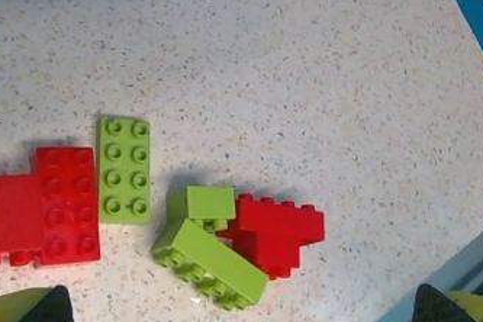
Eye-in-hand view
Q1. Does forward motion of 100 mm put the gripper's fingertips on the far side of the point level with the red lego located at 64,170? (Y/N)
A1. N

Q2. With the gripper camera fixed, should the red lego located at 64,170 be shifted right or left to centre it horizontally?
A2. Right

